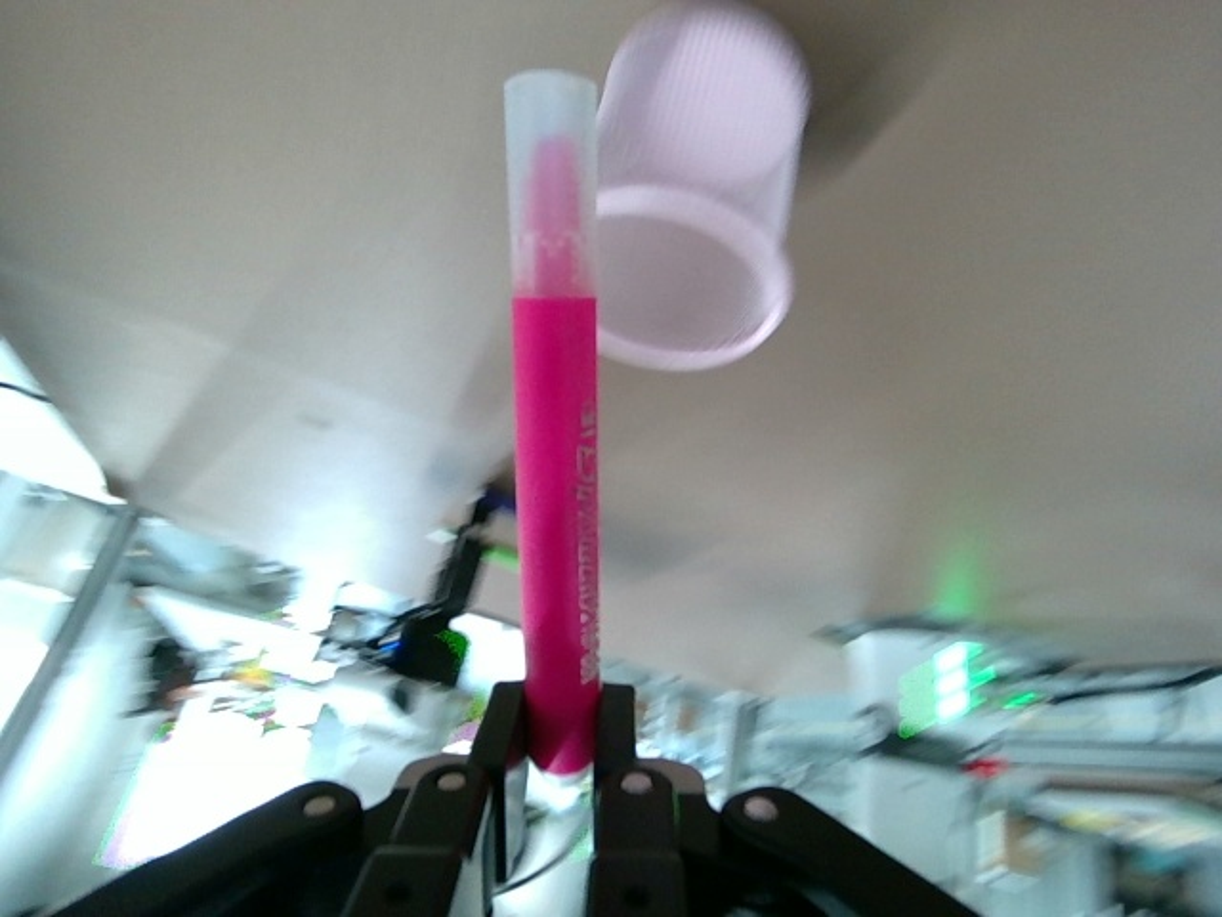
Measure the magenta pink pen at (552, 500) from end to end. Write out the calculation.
Real size ≈ 14.3 cm
Edges: (550, 71), (554, 808)
Size in pixels = √((554 - 550)² + (808 - 71)²) = 737 px
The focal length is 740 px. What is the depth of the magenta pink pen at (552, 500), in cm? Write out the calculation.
Depth = focal length · real size / size in pixels = 740 · 14.3 / 737 = 14.4 cm
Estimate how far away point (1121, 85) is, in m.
0.25
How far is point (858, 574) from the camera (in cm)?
72.5
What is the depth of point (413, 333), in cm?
50.2
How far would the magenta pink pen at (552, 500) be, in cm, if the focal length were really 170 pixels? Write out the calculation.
Depth = focal length · real size / size in pixels = 170 · 14.3 / 737 = 3.3 cm
